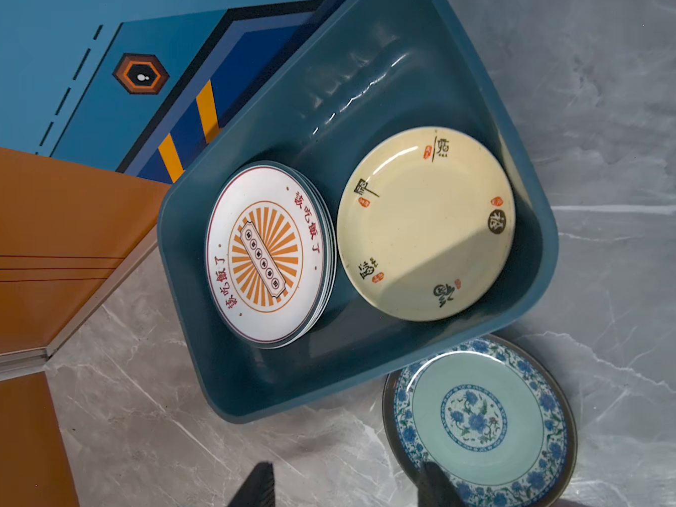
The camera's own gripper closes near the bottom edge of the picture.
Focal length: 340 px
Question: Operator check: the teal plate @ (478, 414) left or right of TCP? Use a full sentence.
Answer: Compared with the jaws, the teal plate @ (478, 414) is off to the right.

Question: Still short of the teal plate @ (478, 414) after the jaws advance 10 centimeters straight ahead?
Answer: Yep

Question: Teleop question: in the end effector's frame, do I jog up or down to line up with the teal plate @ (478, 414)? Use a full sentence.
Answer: For pointing at the teal plate @ (478, 414), the required vertical shift in the gripper's own frame is down.

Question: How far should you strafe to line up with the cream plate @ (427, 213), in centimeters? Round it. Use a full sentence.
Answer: The horizontal offset in the image from the tool tip to the cream plate @ (427, 213) is 8 centimeters to the right.

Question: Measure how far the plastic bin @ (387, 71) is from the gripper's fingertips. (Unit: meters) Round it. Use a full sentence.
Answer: The plastic bin @ (387, 71) lies roughly 0.31 meters from the fingertips.

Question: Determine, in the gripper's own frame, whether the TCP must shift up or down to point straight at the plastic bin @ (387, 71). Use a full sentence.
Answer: For pointing at the plastic bin @ (387, 71), the required vertical shift in the tool frame is up.

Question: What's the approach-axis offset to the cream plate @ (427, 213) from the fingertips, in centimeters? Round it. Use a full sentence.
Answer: Projected onto the approach axis, the distance from the fingertips to the cream plate @ (427, 213) comes to 23 centimeters.

